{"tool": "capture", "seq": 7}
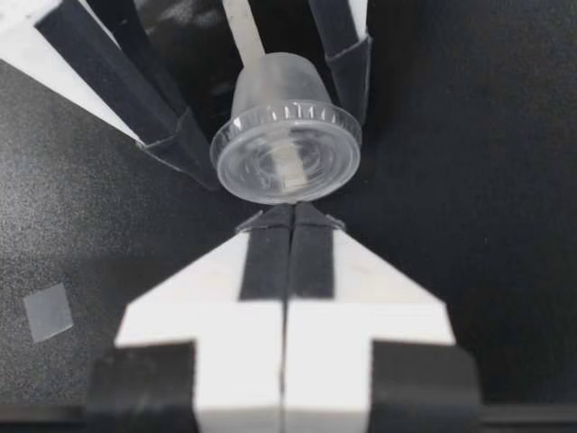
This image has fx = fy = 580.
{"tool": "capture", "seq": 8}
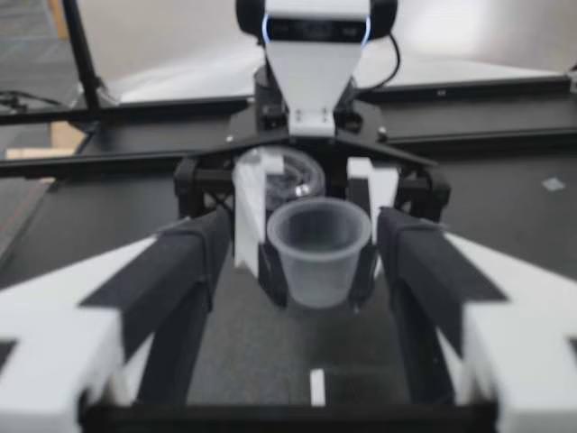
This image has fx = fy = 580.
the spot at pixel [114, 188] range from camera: 70.7 centimetres
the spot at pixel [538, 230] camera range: 57.4 centimetres
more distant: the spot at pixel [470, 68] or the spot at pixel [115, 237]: The spot at pixel [470, 68]
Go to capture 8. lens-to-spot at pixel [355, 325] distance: 47.9 centimetres
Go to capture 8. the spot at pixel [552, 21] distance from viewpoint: 86.1 centimetres
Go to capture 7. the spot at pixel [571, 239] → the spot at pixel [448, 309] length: 4.3 centimetres
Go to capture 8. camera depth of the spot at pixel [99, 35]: 88.0 centimetres
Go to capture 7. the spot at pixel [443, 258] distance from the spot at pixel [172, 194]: 9.9 centimetres
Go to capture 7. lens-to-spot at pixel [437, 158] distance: 18.9 centimetres
